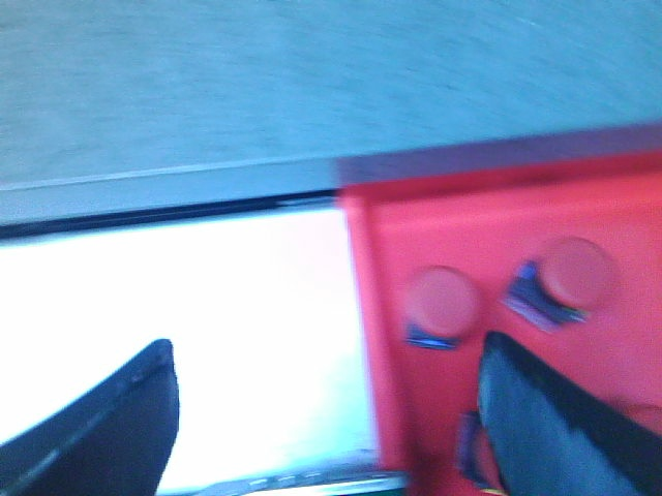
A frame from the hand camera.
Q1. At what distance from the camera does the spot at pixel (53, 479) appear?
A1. ~6.5 cm

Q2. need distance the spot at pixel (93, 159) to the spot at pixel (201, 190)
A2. ~6.0 cm

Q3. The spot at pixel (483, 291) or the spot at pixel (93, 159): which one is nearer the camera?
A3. the spot at pixel (93, 159)

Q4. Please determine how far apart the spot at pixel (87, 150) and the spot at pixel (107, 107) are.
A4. ~2.7 cm

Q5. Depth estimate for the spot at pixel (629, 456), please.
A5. ~6.8 cm

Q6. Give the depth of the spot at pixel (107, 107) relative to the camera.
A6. ~29.1 cm

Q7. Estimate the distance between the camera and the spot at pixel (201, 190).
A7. ~30.8 cm

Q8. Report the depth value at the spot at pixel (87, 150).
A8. ~28.4 cm

